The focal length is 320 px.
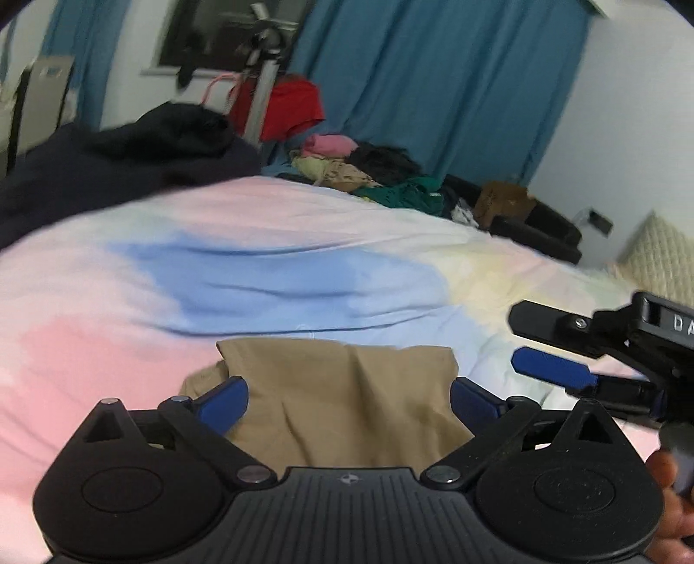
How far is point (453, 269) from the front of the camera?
48.1 cm

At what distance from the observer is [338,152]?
4.441 ft

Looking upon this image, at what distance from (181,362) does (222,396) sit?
5.78 inches

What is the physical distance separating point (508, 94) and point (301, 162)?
4.198 ft

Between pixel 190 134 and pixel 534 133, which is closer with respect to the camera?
pixel 190 134

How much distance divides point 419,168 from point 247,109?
78.4cm

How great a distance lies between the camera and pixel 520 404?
0.088 m

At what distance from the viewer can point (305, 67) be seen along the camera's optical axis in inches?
47.99

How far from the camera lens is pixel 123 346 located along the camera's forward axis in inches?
8.72

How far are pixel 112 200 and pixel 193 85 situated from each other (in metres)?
1.401

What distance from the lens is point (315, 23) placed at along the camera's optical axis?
1080 mm

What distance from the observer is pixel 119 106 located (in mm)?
1183

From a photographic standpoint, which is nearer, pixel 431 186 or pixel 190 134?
pixel 190 134

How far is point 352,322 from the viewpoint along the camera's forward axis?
329mm

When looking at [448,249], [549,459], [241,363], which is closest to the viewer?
[549,459]

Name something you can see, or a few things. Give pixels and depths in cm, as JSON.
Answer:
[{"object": "pastel bed sheet", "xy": [260, 269], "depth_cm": 34.4}, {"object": "dark garment", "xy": [130, 160], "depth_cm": 36.7}, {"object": "tan garment", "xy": [347, 399], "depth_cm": 22.1}, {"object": "red cloth", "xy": [290, 108], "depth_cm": 110.3}]

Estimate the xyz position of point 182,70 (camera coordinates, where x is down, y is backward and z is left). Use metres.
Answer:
(-1.173, -1.188, 0.816)

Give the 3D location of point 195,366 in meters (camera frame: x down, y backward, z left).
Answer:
(0.051, -0.235, 0.117)
